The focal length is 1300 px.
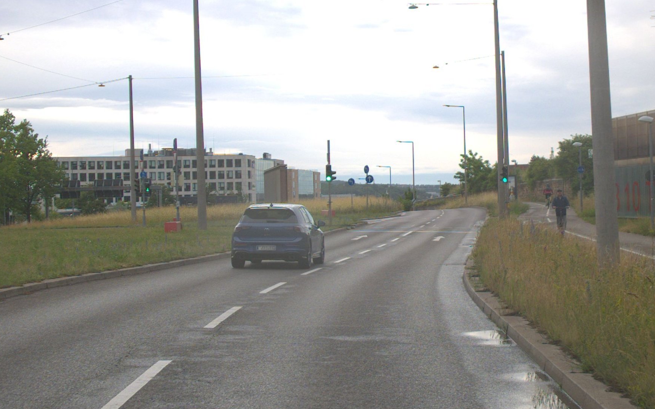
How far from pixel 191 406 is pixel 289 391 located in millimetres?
906

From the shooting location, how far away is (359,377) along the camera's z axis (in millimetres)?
10372

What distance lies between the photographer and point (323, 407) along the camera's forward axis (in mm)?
8888

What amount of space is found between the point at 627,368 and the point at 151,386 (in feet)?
11.5

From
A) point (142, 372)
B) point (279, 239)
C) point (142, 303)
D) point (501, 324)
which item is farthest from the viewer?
point (279, 239)

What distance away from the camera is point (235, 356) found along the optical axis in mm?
11464

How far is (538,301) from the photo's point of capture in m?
14.0

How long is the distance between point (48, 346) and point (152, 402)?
3.40 m

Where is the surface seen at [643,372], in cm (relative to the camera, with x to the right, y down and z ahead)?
(215, 114, 882)

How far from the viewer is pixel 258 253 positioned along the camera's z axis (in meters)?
27.8

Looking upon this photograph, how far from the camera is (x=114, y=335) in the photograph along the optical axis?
1312 cm

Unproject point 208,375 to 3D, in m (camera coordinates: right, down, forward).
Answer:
(-0.95, 1.36, 10.37)

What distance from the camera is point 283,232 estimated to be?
2764 cm

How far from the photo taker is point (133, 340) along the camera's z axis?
12.7m

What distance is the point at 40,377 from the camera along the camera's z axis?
10.3 m

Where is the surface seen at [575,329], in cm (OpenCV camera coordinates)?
(219, 110, 1149)

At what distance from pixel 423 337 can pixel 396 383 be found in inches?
128

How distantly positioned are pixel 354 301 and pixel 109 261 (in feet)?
28.0

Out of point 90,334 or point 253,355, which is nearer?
point 253,355

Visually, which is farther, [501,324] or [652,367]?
[501,324]

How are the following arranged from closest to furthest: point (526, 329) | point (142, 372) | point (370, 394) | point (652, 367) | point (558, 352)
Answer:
point (652, 367) → point (370, 394) → point (142, 372) → point (558, 352) → point (526, 329)

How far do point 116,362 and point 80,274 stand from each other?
11.0m
